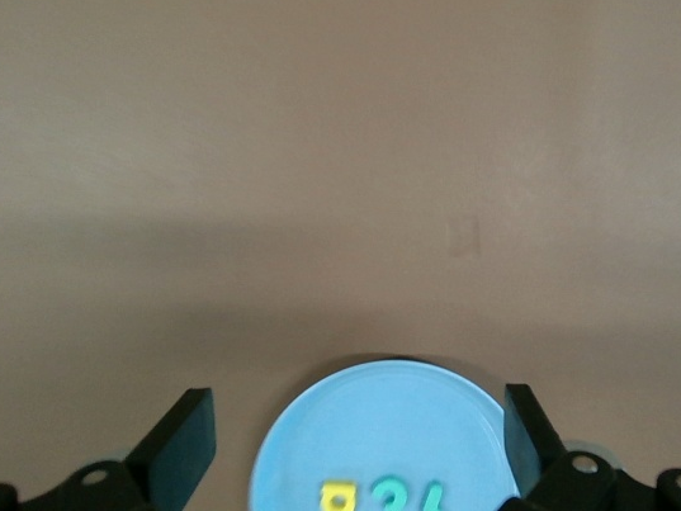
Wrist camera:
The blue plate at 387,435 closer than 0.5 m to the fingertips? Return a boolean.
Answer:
True
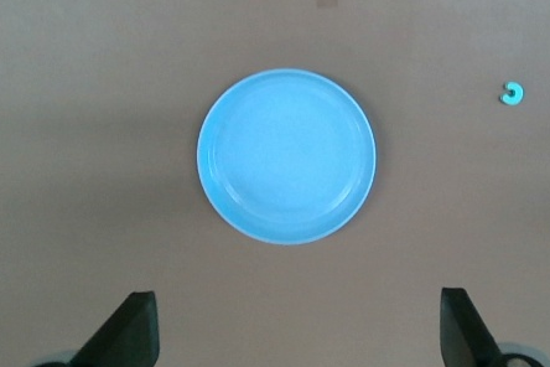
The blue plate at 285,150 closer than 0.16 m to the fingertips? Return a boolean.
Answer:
False
